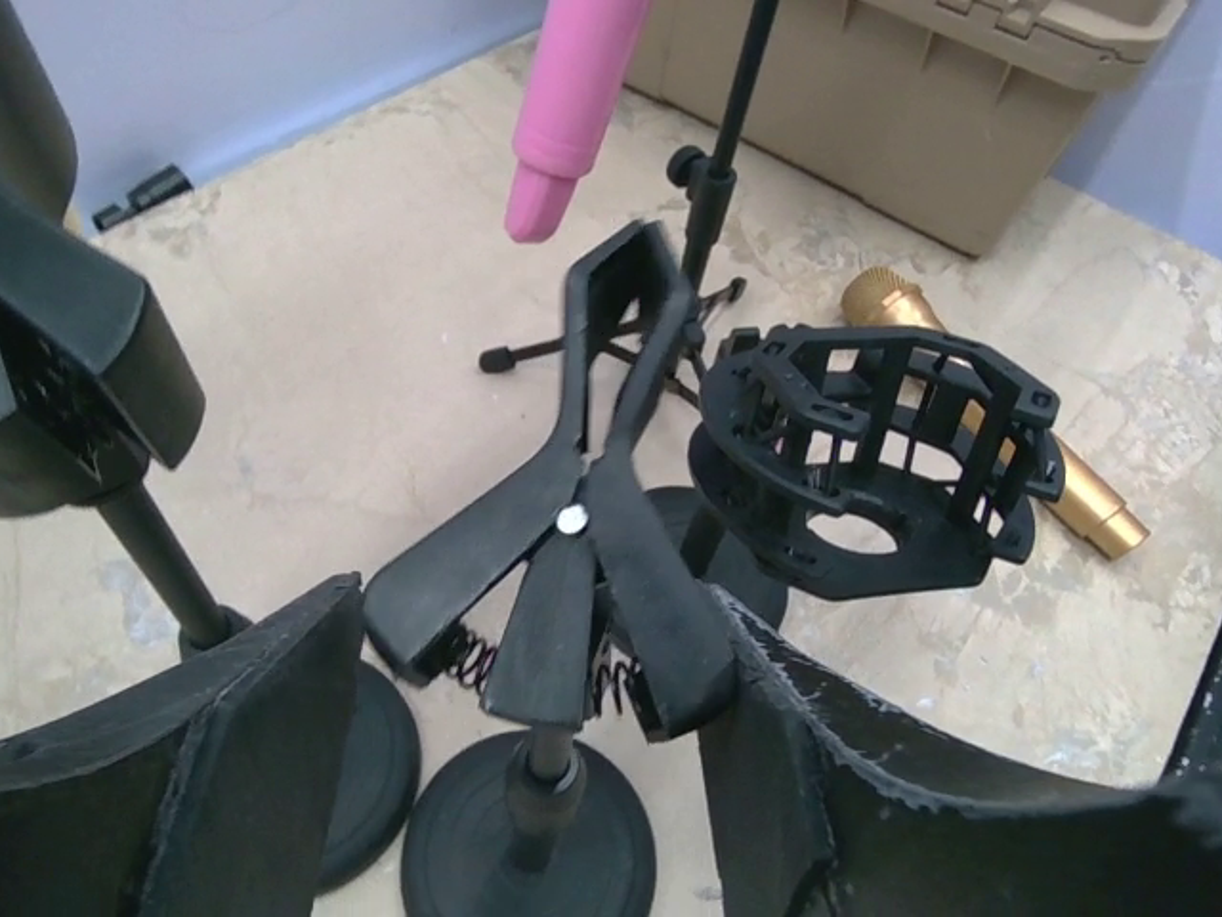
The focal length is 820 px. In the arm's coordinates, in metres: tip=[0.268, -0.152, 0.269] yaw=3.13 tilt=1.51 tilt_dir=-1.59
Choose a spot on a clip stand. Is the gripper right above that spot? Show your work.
Clip stand: pixel (543, 516)
Spot straight below the gripper: (526, 600)
Error right in the picture ≈ 0.002 m
Error up in the picture ≈ -0.003 m
Picture right, in the arm's axes = (cos(yaw), sin(yaw)) = (cos(3.13), sin(3.13)) = (-1.000, 0.012)
Picture up, in the arm's axes = (-sin(yaw), cos(yaw)) = (-0.012, -1.000)
Move = error right * picture right + error up * picture up = 0.002 * (-1.000, 0.012) + (-0.003) * (-0.012, -1.000) = (-0.002, 0.003) m
Goal = tip + move = (0.268, -0.152) + (-0.002, 0.003) = (0.266, -0.149) m
Length of the move = sqrt((-0.002)^2 + 0.003^2) = 0.004 m
Lined up (within 0.02 m)? 0.004 < 0.02, so yes
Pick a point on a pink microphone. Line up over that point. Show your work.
Pink microphone: pixel (577, 96)
Spot straight below the gripper: (526, 600)
Error right in the picture ≈ 0.013 m
Error up in the picture ≈ 0.202 m
Picture right, in the arm's axes = (cos(yaw), sin(yaw)) = (cos(3.13), sin(3.13)) = (-1.000, 0.012)
Picture up, in the arm's axes = (-sin(yaw), cos(yaw)) = (-0.012, -1.000)
Move = error right * picture right + error up * picture up = 0.013 * (-1.000, 0.012) + 0.202 * (-0.012, -1.000) = (-0.015, -0.202) m
Goal = tip + move = (0.268, -0.152) + (-0.015, -0.202) = (0.253, -0.354) m
Length of the move = sqrt((-0.015)^2 + (-0.202)^2) = 0.203 m
Already lined up (within 0.02 m)? 0.203 >= 0.02, so no
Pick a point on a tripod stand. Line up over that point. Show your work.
Tripod stand: pixel (701, 172)
Spot straight below the gripper: (526, 600)
Error right in the picture ≈ 0.078 m
Error up in the picture ≈ 0.286 m
Picture right, in the arm's axes = (cos(yaw), sin(yaw)) = (cos(3.13), sin(3.13)) = (-1.000, 0.012)
Picture up, in the arm's axes = (-sin(yaw), cos(yaw)) = (-0.012, -1.000)
Move = error right * picture right + error up * picture up = 0.078 * (-1.000, 0.012) + 0.286 * (-0.012, -1.000) = (-0.081, -0.285) m
Goal = tip + move = (0.268, -0.152) + (-0.081, -0.285) = (0.187, -0.437) m
Length of the move = sqrt((-0.081)^2 + (-0.285)^2) = 0.296 m
Already lined up (within 0.02 m)? 0.296 >= 0.02, so no
